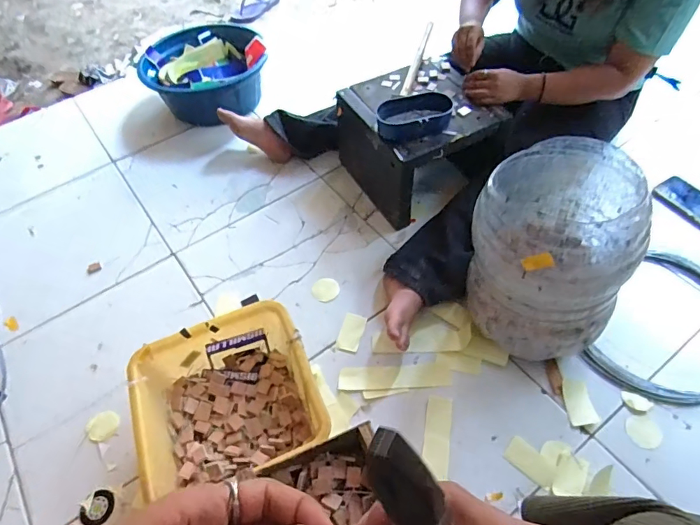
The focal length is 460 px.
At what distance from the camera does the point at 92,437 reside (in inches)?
30.59

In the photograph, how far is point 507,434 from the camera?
753 millimetres

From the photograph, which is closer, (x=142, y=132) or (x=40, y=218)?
(x=40, y=218)

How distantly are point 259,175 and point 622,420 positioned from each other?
2.975 feet

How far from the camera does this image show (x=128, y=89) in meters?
1.354

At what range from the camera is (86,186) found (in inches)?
45.61

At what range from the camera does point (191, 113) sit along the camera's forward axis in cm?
122.0

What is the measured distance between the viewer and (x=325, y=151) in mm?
1166

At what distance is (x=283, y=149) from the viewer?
3.764ft

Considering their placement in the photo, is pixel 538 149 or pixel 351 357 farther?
pixel 351 357

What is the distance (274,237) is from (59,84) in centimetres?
108.9

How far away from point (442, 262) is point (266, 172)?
524mm

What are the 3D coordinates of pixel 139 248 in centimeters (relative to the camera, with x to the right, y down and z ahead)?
(-47.0, -3.2, 102.3)

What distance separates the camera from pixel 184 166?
1177 mm

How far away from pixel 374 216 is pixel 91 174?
0.740 m

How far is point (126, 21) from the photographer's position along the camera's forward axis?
1794 millimetres

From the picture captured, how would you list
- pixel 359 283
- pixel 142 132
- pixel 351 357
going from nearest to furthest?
pixel 351 357 → pixel 359 283 → pixel 142 132

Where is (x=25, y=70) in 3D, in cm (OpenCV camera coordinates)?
(-116.2, -68.9, 164.3)

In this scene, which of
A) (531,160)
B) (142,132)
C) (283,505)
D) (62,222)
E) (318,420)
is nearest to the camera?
(283,505)

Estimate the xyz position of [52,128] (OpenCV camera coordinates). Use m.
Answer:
(-0.825, -0.373, 1.272)

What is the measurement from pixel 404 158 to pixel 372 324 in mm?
322

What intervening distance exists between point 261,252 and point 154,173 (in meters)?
0.404

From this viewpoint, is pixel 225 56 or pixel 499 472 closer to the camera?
pixel 499 472
